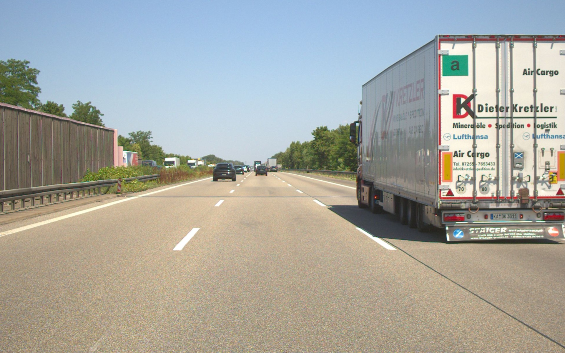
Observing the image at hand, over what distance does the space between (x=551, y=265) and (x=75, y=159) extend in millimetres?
31647

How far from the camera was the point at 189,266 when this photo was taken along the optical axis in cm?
1492

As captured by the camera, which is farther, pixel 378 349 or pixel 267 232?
pixel 267 232

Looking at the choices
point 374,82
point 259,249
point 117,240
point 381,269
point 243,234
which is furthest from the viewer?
point 374,82

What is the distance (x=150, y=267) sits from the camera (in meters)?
14.8

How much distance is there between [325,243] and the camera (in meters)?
19.1

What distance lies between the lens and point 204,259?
16053 millimetres

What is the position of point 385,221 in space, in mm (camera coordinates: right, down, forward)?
(2721, 1252, 26050)

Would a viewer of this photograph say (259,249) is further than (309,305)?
Yes

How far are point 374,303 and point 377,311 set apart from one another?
62cm

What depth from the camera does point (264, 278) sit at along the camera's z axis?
44.1 ft

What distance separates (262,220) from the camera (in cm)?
2647

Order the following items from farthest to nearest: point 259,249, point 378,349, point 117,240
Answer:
1. point 117,240
2. point 259,249
3. point 378,349

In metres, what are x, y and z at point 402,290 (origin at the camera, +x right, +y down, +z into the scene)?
(1.48, 1.42, 12.24)

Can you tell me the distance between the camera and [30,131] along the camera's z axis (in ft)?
117

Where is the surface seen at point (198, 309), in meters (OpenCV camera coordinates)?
(-0.86, 1.43, 10.61)

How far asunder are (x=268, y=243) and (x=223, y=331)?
9.75 m

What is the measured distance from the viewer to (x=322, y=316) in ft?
33.5

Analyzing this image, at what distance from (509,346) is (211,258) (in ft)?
26.9

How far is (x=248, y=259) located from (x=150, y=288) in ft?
12.4

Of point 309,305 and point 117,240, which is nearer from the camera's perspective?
point 309,305

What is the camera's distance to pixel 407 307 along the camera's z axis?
35.3ft

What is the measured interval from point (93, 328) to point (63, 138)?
108 feet
